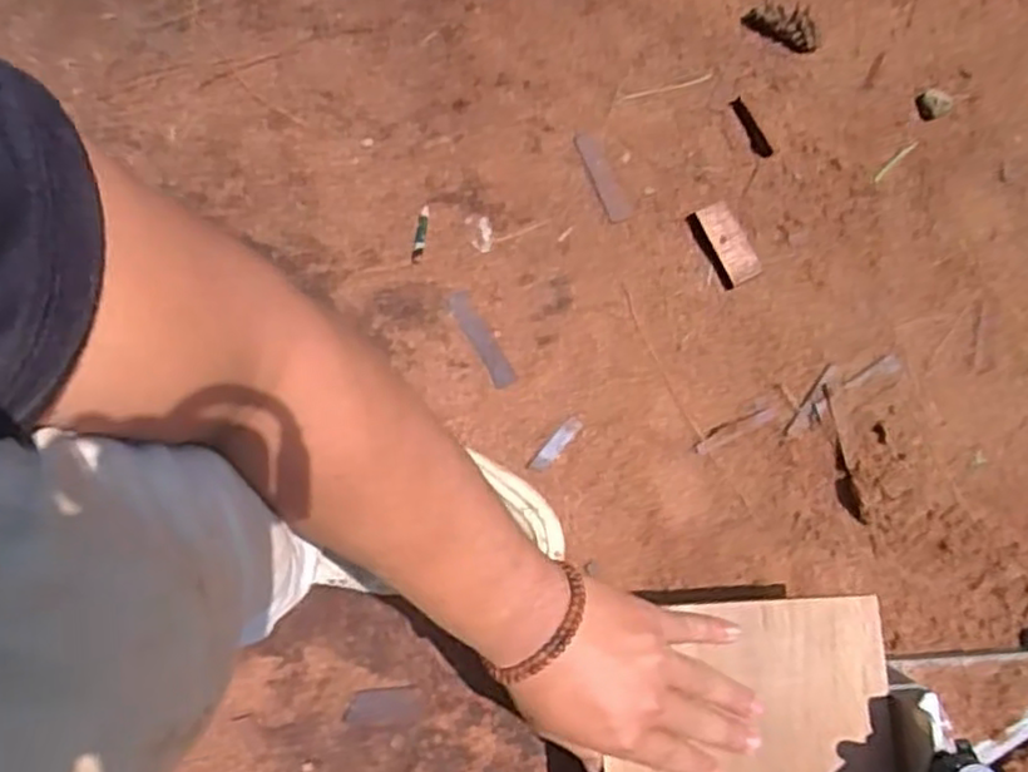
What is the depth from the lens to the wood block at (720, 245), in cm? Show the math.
Opposite edges: (706, 206), (747, 281)
True span across the line of sight ≈ 6.5 cm
Apparent span = √((747 − 706)² + (281 − 206)²) = 85 px
Focal length ≈ 840 px
Depth = focal length × true span / apparent span = 840 × 6.5 / 85 = 64.2 cm
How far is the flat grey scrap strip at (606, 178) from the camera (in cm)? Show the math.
Opposite edges: (580, 134), (623, 220)
True span across the line of sight ≈ 7.6 cm
Apparent span = √((623 − 580)² + (220 − 134)²) = 96 px
Depth = focal length × true span / apparent span = 840 × 7.6 / 96 = 66.5 cm
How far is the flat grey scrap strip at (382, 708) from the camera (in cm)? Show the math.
Opposite edges: (345, 709), (421, 703)
True span across the line of sight ≈ 5.3 cm
Apparent span = √((421 − 345)² + (709 − 703)²) = 76 px
Depth = focal length × true span / apparent span = 840 × 5.3 / 76 = 58.6 cm
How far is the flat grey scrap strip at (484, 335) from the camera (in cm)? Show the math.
Opposite edges: (453, 292), (509, 385)
True span across the line of sight ≈ 8.2 cm
Apparent span = √((509 − 453)² + (385 − 292)²) = 109 px
Depth = focal length × true span / apparent span = 840 × 8.2 / 109 = 63.2 cm
